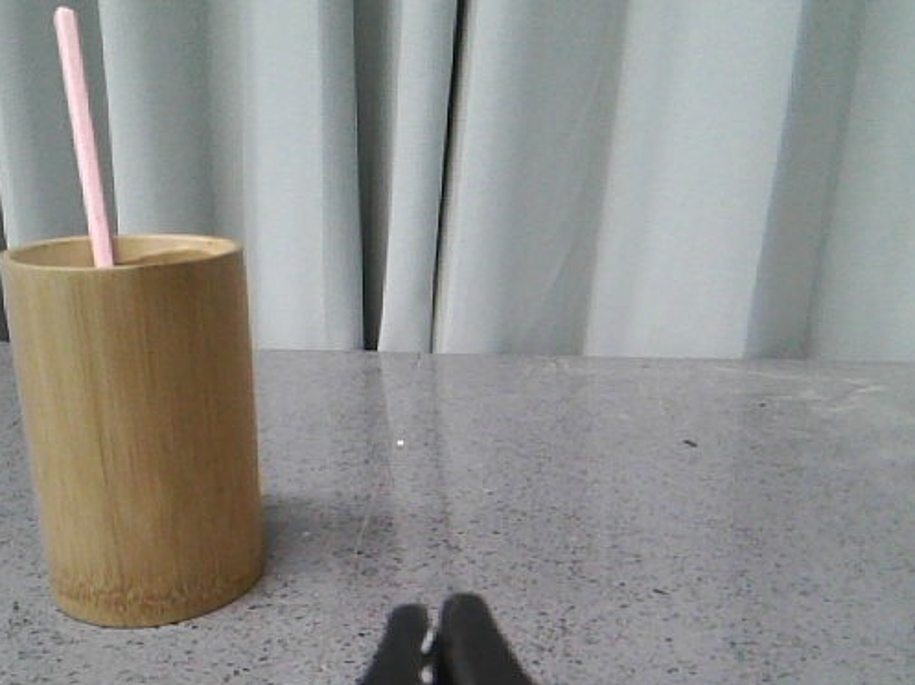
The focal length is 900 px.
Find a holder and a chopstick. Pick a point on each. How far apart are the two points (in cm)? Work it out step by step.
Holder: at (133, 426), depth ≈ 29.8 cm
Chopstick: at (83, 131), depth ≈ 34.2 cm
Difference in the image plane ≈ 11.5 cm
Depth difference = 34.2 − 29.8 = 4.4 cm
Distance = √(difference in the image plane² + depth difference²) = √(11.5² + 4.4²) = 12.3 cm
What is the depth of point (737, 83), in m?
0.628
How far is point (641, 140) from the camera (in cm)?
66.5
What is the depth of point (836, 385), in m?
0.613
